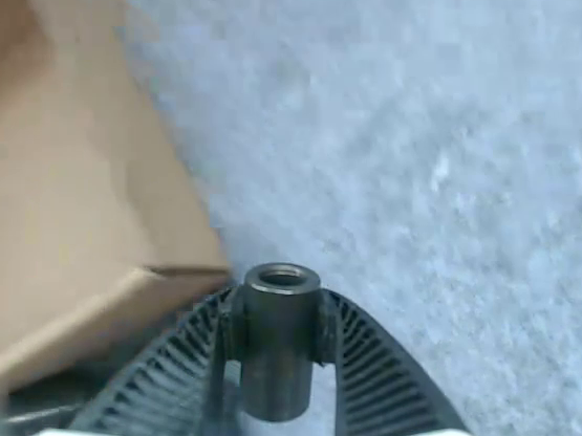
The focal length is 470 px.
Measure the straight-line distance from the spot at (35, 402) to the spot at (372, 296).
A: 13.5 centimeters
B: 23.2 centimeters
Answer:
A
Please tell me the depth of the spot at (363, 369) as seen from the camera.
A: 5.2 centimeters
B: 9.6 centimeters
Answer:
B
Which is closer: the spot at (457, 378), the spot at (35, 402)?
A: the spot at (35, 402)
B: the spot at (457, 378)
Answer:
B
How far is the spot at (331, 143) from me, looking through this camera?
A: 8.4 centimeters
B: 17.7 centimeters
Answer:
B
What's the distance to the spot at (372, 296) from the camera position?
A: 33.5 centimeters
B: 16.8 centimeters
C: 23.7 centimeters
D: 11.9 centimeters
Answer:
B
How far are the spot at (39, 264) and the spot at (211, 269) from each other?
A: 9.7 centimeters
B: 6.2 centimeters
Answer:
A
